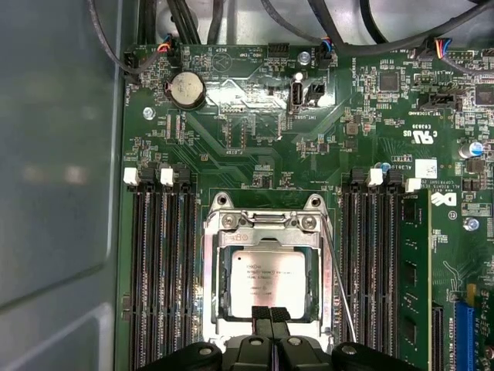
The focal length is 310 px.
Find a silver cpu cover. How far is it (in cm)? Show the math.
Position in the image: (275, 245)
Endpoints: (203, 269), (332, 271)
Size in pixels = √((332 − 203)² + (271 − 269)²) = 129 px
True size ≈ 7.6 cm
Depth = focal length × true size ÷ size in pixels = 310 × 7.6 ÷ 129 = 18.3 cm
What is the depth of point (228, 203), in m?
0.18
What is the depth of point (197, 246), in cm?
18.1
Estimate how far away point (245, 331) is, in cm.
17.2
